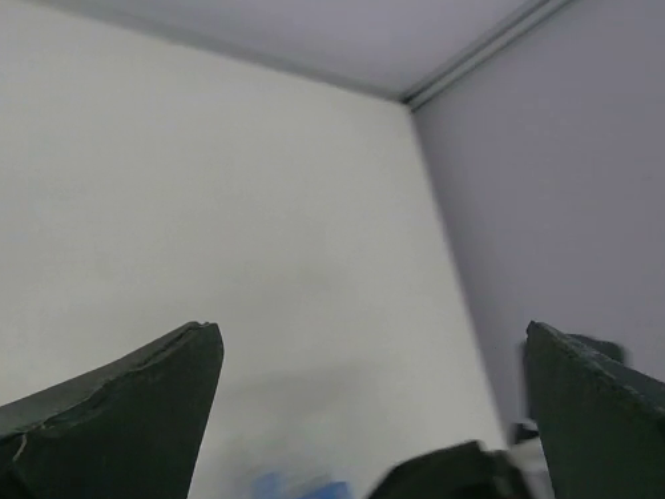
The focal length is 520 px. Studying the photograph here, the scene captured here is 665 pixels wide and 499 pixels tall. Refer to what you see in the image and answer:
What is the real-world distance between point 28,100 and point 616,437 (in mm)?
528

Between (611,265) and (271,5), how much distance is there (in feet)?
1.77

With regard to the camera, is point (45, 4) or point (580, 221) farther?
point (580, 221)

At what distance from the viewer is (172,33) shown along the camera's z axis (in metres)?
0.60

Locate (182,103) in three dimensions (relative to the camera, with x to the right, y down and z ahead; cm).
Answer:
(-16.1, -15.8, 58.1)

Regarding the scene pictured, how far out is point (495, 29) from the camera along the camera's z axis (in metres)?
0.77

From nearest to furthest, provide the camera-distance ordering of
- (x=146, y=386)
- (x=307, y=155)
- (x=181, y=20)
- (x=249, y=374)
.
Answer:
1. (x=146, y=386)
2. (x=249, y=374)
3. (x=181, y=20)
4. (x=307, y=155)

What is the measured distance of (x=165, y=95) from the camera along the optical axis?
22.42 inches

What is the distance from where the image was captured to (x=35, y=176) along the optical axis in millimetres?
457

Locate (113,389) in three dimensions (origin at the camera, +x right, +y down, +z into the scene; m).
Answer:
(-0.039, 0.025, 0.094)

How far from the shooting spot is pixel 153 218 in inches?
20.15

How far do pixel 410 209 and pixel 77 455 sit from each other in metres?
0.71

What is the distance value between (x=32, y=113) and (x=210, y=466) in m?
0.35

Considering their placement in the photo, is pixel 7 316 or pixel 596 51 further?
pixel 596 51

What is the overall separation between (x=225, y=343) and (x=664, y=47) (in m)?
0.63

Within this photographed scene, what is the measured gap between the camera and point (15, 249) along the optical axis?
42.8cm

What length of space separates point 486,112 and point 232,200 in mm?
448

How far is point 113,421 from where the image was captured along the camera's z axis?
91 mm

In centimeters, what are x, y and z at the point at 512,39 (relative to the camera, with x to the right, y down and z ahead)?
(26.8, -31.2, 76.5)

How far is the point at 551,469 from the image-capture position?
0.12m

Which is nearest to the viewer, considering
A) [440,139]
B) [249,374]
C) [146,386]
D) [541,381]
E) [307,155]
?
[146,386]

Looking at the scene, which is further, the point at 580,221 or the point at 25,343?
the point at 580,221

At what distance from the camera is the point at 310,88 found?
0.72m
